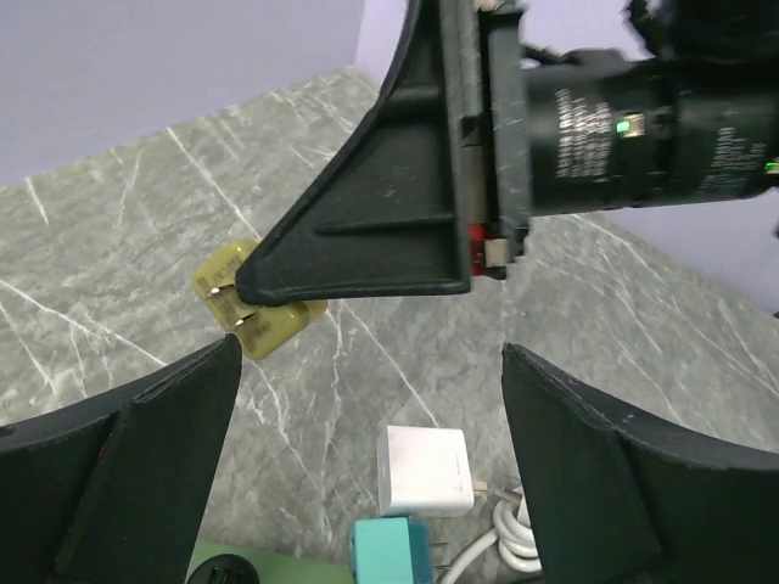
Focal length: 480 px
Lateral offset, tool tip to the yellow plug? 1.5 inches left
How far must I push the gripper forward so the fingertips line up with the yellow plug? around 0.7 inches
